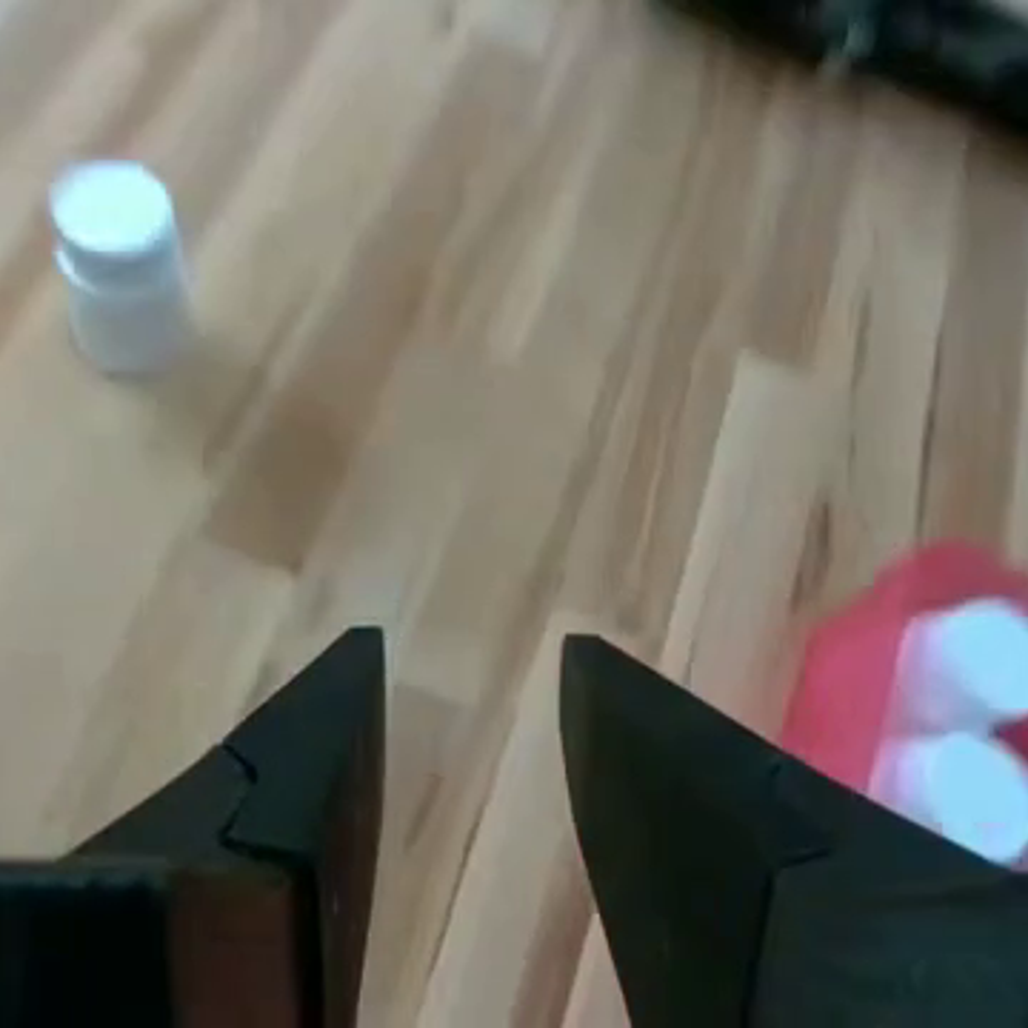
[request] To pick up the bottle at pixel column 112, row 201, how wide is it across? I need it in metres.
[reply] 0.037 metres
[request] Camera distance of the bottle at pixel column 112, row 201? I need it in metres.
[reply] 0.283 metres.
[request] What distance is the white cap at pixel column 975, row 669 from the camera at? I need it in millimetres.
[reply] I'd say 278 millimetres.
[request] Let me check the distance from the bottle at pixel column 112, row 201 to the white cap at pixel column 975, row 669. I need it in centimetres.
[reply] Estimated: 29.9 centimetres.
